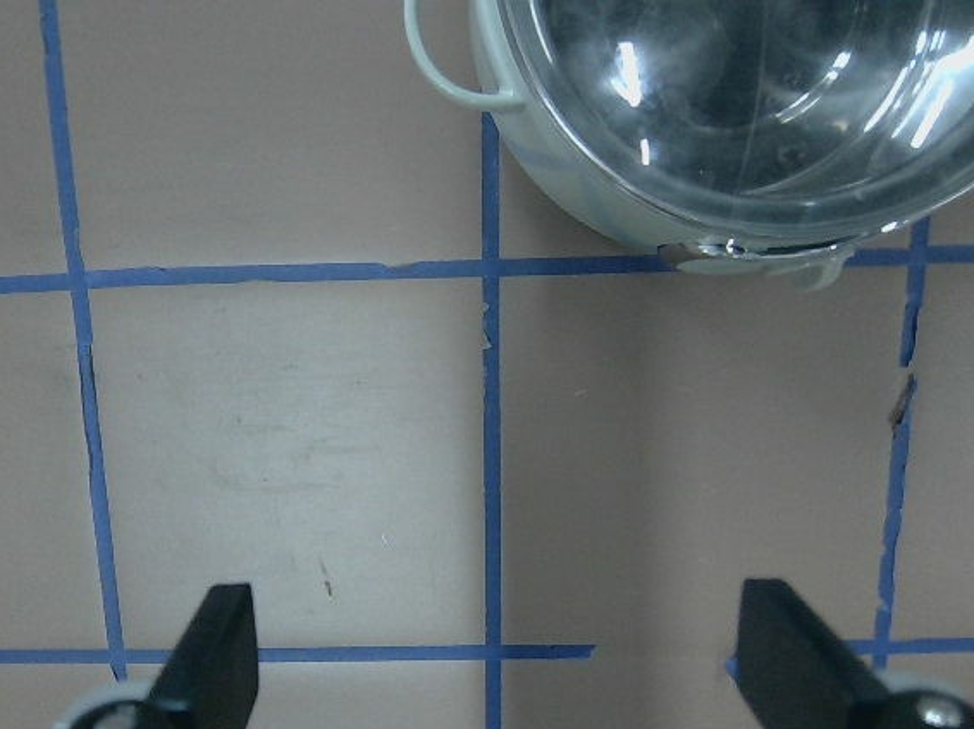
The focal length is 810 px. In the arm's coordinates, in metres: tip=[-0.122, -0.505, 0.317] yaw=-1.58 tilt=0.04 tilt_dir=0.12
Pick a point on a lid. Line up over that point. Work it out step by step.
Lid: at (785, 119)
Going straight down, the gripper lands at: (472, 388)
Offset right in the picture ≈ 0.150 m
Offset up in the picture ≈ 0.135 m
Picture right, in the arm's axes = (cos(yaw), sin(yaw)) = (cos(-1.58), sin(-1.58)) = (-0.009, -1.000)
Picture up, in the arm's axes = (-sin(yaw), cos(yaw)) = (1.000, -0.009)
Move = offset right × picture right + offset up × picture up = 0.150 × (-0.009, -1.000) + 0.135 × (1.000, -0.009) = (0.134, -0.151) m
New position = tip + move = (-0.122, -0.505) + (0.134, -0.151) = (0.012, -0.656) m
Length of the move = √(0.134² + (-0.151)²) = 0.202 m
Already lined up (within 0.02 m)? 0.202 ≥ 0.02, so no
